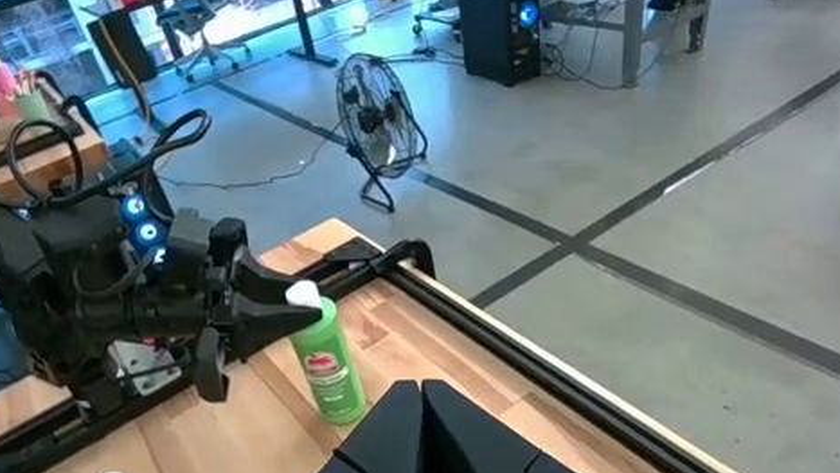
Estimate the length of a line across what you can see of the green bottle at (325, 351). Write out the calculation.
Actual span ≈ 4.7 cm
Endpoints: (299, 360), (347, 345)
Span in the image = √((347 - 299)² + (360 - 345)²) = 50 px
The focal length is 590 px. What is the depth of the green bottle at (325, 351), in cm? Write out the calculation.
Distance = focal length × actual span / span in the image = 590 × 4.7 / 50 = 55.5 cm
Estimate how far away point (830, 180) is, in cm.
215.8
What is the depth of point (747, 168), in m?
2.33
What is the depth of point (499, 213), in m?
2.46
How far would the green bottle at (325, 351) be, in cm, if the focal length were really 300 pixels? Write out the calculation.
Distance = focal length × actual span / span in the image = 300 × 4.7 / 50 = 28.2 cm
